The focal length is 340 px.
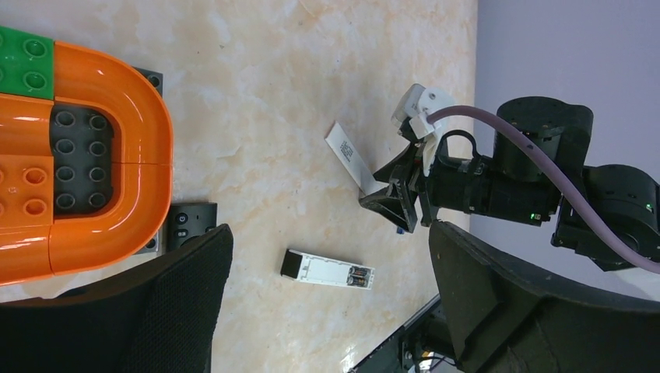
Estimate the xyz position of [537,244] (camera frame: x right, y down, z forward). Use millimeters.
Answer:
(469, 135, 774)

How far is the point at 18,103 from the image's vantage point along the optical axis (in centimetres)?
16.6

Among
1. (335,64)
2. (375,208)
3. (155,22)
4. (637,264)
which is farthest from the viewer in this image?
(375,208)

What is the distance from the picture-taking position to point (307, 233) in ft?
1.233

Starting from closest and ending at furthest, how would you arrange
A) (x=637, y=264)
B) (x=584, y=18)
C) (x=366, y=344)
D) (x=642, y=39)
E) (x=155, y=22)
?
(x=155, y=22)
(x=637, y=264)
(x=366, y=344)
(x=642, y=39)
(x=584, y=18)

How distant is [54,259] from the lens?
0.601 ft

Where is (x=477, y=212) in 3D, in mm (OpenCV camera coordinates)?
(145, 27, 341)

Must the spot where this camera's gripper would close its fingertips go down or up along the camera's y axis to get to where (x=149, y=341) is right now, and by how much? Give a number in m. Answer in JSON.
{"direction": "down", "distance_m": 0.017}

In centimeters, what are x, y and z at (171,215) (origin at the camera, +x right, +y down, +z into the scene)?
(-12.1, 2.2, 24.7)

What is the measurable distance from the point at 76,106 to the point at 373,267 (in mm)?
396

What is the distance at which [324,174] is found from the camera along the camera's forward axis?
391 millimetres

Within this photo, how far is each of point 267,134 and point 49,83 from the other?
0.561 feet

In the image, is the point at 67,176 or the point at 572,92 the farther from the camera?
the point at 572,92

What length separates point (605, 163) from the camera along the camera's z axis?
2.216 feet

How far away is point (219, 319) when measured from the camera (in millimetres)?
298

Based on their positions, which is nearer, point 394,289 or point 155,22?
point 155,22

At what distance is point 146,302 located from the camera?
0.253 ft

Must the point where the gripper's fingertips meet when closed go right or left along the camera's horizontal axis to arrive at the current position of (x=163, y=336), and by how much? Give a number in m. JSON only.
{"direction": "left", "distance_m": 0.044}

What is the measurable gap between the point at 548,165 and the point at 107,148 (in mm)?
318

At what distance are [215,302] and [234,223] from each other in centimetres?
18.5

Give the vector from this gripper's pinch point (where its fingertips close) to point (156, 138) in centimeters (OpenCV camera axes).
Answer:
(-11.8, -5.1, 7.1)

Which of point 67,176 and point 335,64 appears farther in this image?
point 335,64

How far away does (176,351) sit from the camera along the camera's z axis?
0.092 meters

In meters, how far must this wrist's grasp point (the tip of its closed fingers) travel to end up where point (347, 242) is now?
0.291

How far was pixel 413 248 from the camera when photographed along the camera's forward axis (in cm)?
58.5

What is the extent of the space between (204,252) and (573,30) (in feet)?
2.809

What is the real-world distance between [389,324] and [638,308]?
1.747ft
